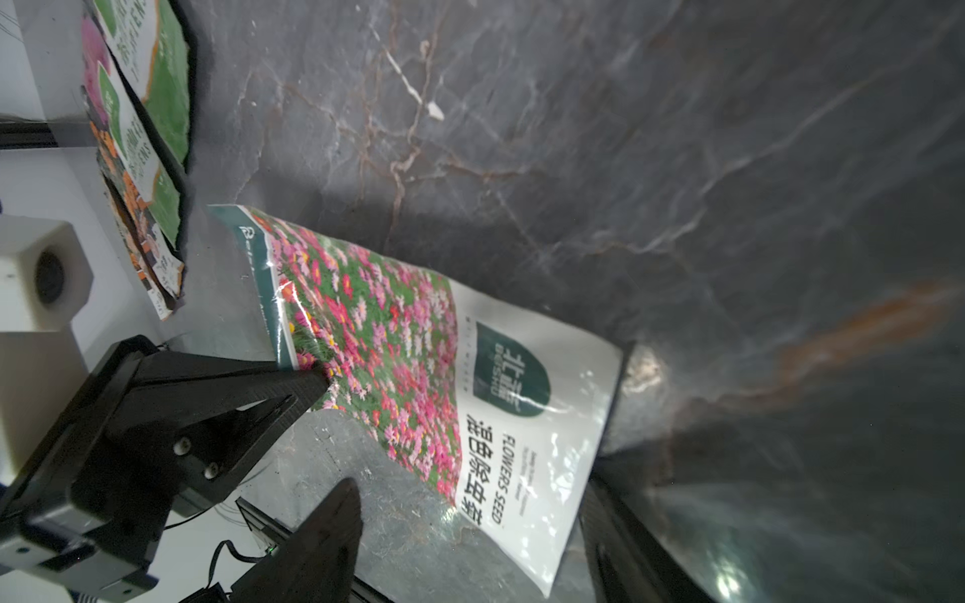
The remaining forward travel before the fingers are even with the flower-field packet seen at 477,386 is 2.5 cm.
